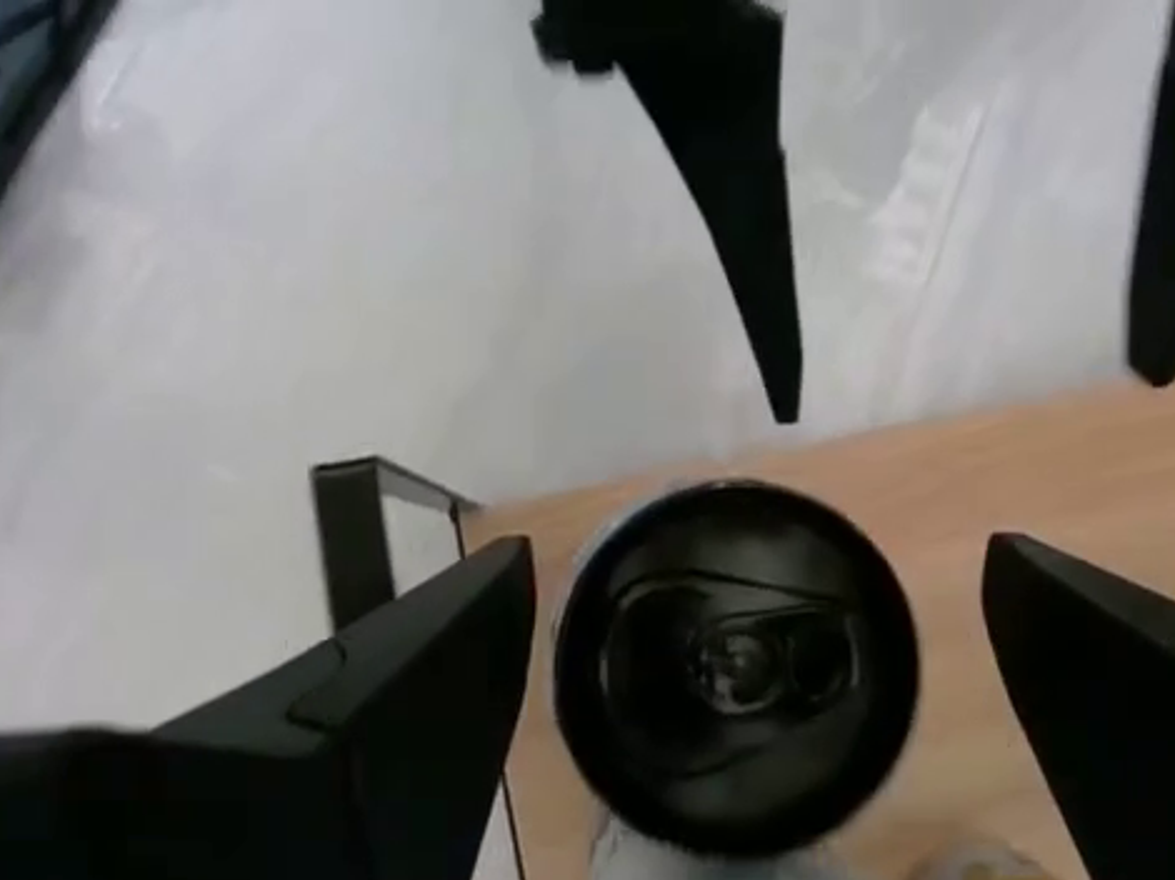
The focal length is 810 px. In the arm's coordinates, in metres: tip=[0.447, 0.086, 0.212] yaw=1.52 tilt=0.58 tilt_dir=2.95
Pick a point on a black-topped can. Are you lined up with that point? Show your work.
Black-topped can: at (738, 656)
Going straight down, the gripper lands at: (751, 593)
Offset right in the picture ≈ -0.003 m
Offset up in the picture ≈ -0.009 m
Picture right, in the arm's axes = (cos(yaw), sin(yaw)) = (cos(1.52), sin(1.52)) = (0.051, 0.999)
Picture up, in the arm's axes = (-sin(yaw), cos(yaw)) = (-0.999, 0.051)
Move = offset right · picture right + offset up · picture up = -0.003 · (0.051, 0.999) + (-0.009) · (-0.999, 0.051) = (0.009, -0.003) m
Goal = tip + move = (0.447, 0.086) + (0.009, -0.003) = (0.456, 0.083) m
Distance to move = √(0.009² + (-0.003)²) = 0.009 m
Lined up (within 0.02 m)? 0.009 < 0.02, so yes
